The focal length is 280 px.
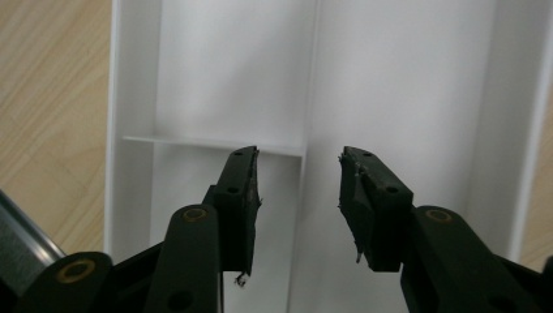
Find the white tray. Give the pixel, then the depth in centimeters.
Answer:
(403,84), 12.5 centimeters

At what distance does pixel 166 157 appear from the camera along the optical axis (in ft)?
0.460

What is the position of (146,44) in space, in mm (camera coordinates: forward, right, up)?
(127, -58, 50)

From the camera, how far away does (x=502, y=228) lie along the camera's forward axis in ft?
0.344

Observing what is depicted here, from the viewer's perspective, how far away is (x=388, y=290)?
13.4 centimetres

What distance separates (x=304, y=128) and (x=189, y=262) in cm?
8.9

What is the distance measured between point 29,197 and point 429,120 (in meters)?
0.206

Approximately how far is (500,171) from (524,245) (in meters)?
0.045

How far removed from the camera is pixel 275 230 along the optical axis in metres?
0.137

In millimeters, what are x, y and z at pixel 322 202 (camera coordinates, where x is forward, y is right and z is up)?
(134, 23, -22)

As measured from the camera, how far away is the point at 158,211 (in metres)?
0.143

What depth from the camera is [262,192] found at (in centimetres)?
13.6

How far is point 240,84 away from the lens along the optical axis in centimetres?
13.3

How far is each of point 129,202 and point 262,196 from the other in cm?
6.1

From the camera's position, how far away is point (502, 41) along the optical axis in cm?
11.3
